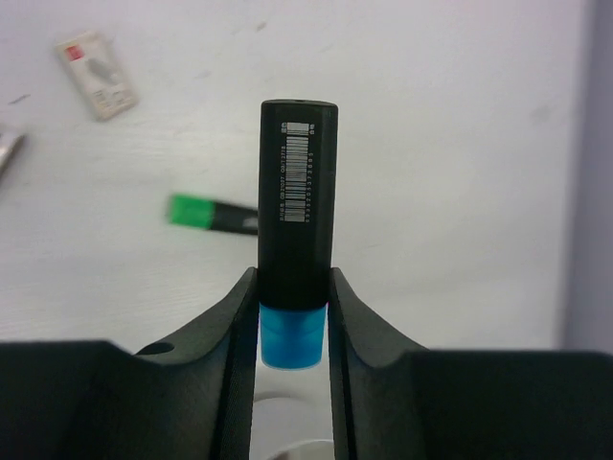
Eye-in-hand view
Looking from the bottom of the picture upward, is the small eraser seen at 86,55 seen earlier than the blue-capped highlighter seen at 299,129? no
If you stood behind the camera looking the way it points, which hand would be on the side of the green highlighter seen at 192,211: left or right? left
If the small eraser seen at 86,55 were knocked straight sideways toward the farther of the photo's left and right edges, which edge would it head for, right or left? right
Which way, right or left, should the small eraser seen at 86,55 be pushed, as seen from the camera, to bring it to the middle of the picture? right
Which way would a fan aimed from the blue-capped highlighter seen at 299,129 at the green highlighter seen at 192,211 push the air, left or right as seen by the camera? left
